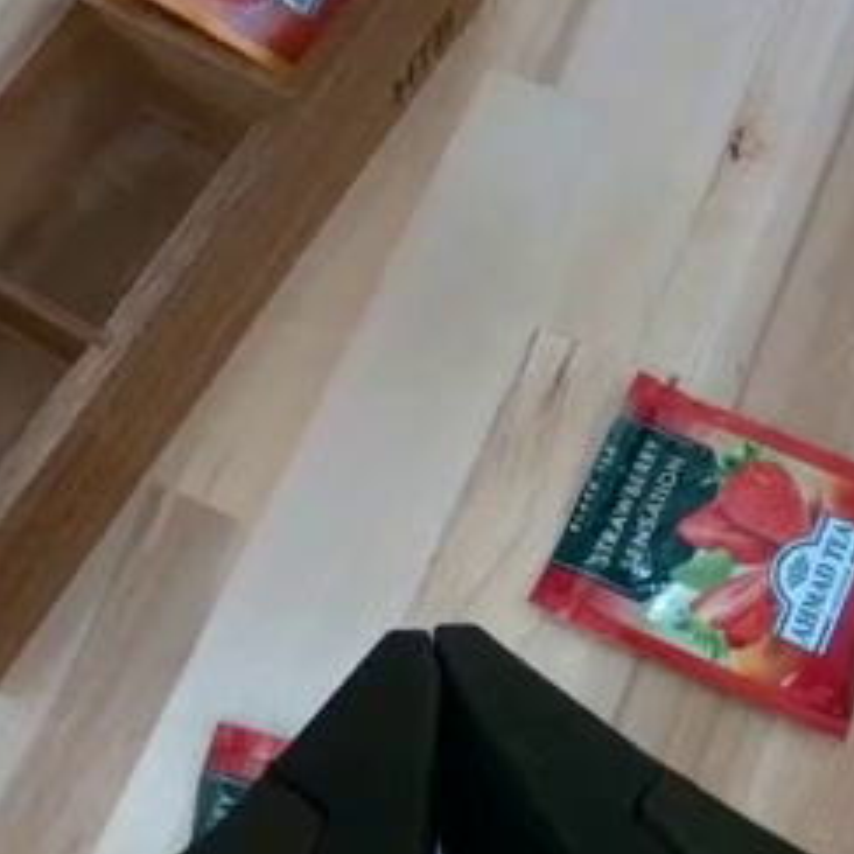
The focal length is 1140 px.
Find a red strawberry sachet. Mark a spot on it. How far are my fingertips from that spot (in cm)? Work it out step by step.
Where the fingertips would meet: at (441, 686), depth ≈ 11.0 cm
Red strawberry sachet: at (736, 540), depth ≈ 26.9 cm
Ahead = object depth - fingertip depth = 26.9 - 11.0 = 15.9 cm
Right of the fingertips ≈ 8.5 cm
Down from the fingertips ≈ -0.7 cm
Straight-line distance = sqrt(ahead^2 + right^2 + down^2) = sqrt(15.9^2 + 8.5^2 + (-0.7)^2) = 18.0 cm
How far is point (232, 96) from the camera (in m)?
0.286
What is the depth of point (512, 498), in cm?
28.3
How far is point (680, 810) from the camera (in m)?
0.069
